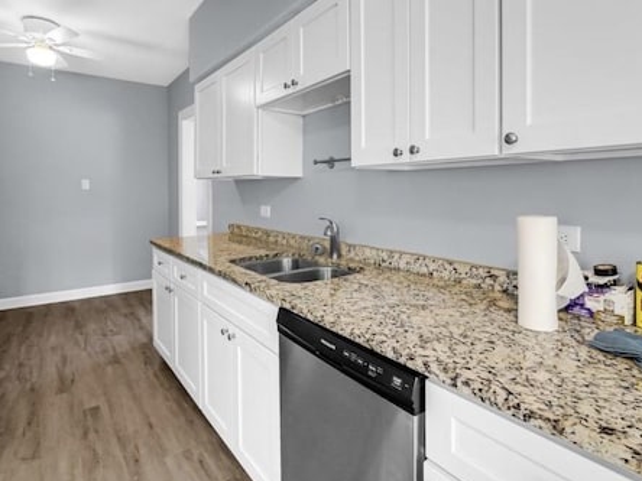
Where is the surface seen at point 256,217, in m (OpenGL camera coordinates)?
(-0.48, 0.18, -3.10)

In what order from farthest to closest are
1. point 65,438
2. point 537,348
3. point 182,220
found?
point 182,220, point 65,438, point 537,348

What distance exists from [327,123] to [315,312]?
53.5 inches

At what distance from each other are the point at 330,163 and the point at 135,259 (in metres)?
3.94

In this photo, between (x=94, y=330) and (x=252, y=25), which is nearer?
(x=252, y=25)

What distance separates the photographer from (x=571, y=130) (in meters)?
0.91

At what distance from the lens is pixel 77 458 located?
1.97 m

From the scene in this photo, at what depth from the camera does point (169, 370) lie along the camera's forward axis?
114 inches

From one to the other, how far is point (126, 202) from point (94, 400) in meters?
3.18

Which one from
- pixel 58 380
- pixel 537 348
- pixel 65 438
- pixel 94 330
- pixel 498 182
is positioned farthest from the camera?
pixel 94 330

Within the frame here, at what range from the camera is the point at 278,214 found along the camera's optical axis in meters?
2.82

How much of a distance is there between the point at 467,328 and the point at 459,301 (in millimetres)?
277

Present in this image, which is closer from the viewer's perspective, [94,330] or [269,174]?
[269,174]

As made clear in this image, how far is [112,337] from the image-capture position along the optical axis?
3.62 meters

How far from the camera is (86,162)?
4853 mm

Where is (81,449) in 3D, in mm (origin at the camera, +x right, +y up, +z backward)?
(-1167, -1024, -2039)

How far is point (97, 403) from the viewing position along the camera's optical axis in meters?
2.49

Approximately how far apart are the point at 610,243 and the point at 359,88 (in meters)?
0.98

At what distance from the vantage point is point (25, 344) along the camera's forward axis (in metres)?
3.49

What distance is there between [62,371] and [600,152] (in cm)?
338

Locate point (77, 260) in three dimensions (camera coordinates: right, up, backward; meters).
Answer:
(-2.87, -0.23, -4.90)

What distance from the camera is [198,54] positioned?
3080mm

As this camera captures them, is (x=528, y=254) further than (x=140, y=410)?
No
